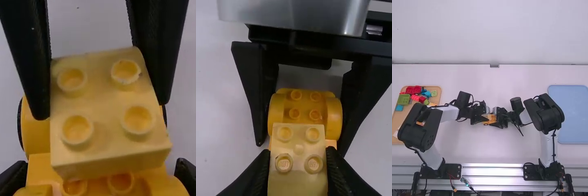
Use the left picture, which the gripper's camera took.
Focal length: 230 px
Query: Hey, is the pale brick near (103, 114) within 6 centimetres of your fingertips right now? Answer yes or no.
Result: yes
